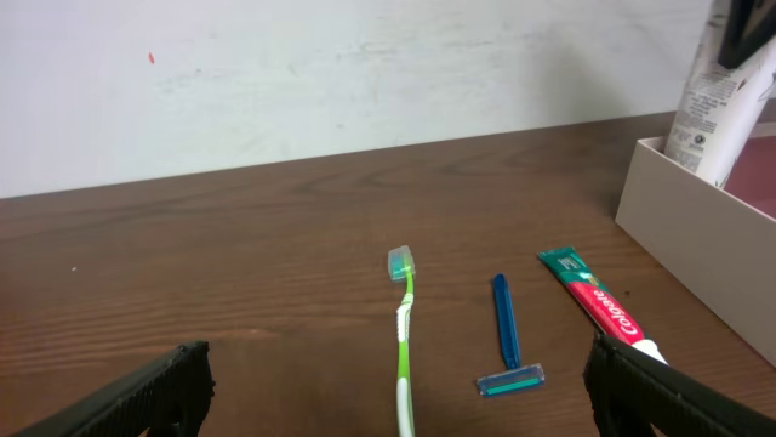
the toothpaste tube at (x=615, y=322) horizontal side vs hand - right
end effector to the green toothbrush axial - 10 inches
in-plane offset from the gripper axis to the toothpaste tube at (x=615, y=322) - right by 6 inches, down by 5 inches
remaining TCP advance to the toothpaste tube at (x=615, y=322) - 6 inches
